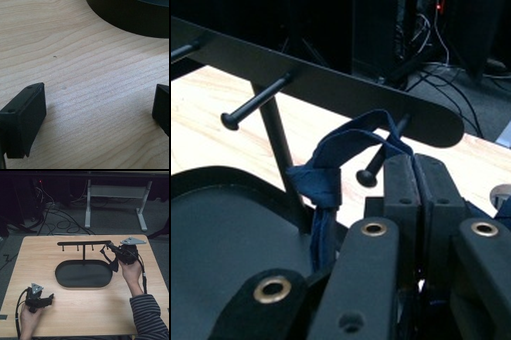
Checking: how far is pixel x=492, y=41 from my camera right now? 126.2 centimetres
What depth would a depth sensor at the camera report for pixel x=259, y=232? 31.6 centimetres
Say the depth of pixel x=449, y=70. 176.4 centimetres
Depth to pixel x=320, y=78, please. 15.1 centimetres
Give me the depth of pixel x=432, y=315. 8.1 centimetres
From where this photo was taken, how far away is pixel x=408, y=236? 7.8 centimetres
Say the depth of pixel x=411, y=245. 7.9 centimetres
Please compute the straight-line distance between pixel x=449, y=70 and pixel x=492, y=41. 50.4 centimetres
